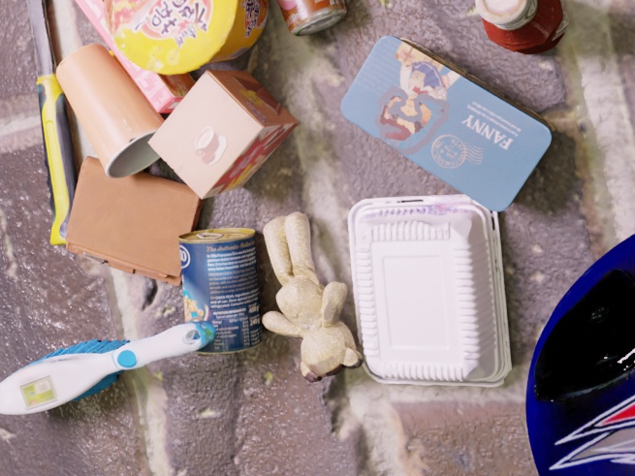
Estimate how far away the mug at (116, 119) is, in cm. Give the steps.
Endpoints: (79, 48), (146, 168)
True size ≈ 13.7 cm
Size in the image = √((146 − 79)² + (168 − 48)²) = 137 px
Focal length ≈ 890 px
Distance from the camera = focal length × true size / size in the image = 890 × 13.7 / 137 = 89.0 cm
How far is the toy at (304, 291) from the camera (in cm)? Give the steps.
Endpoints: (286, 215), (320, 380)
True size ≈ 15.8 cm
Size in the image = √((320 − 286)² + (380 − 215)²) = 168 px
Distance from the camera = focal length × true size / size in the image = 890 × 15.8 / 168 = 83.7 cm
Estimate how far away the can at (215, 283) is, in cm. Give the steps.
Endpoints: (216, 229), (224, 353)
True size ≈ 12.1 cm
Size in the image = √((224 − 216)² + (353 − 229)²) = 124 px
Distance from the camera = focal length × true size / size in the image = 890 × 12.1 / 124 = 86.8 cm
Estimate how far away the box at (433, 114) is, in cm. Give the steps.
Endpoints: (358, 71), (530, 174)
True size ≈ 17.3 cm
Size in the image = √((530 − 358)² + (174 − 71)²) = 200 px
Distance from the camera = focal length × true size / size in the image = 890 × 17.3 / 200 = 77.0 cm
